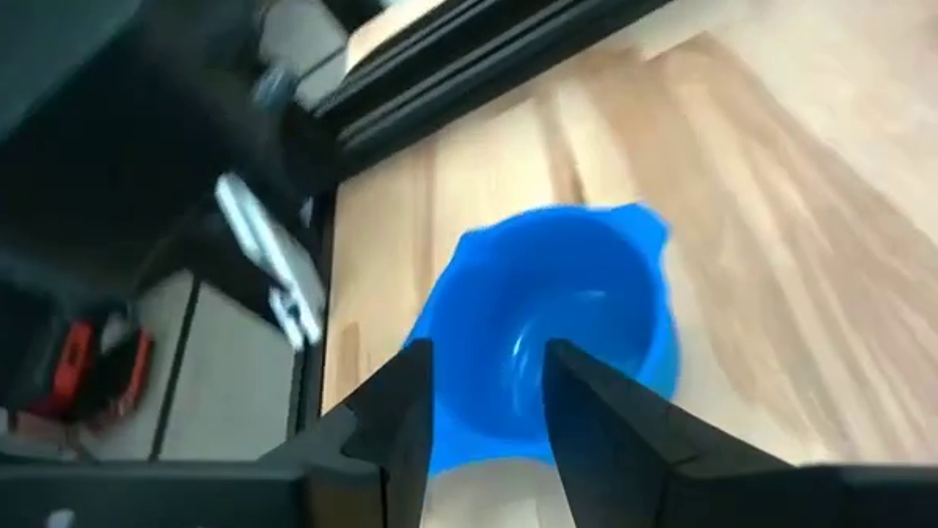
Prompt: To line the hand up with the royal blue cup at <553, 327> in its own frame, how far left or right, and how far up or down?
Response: right: 0.031 meters, down: 0.029 meters

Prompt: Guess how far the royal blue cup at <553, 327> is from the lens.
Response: 0.190 meters

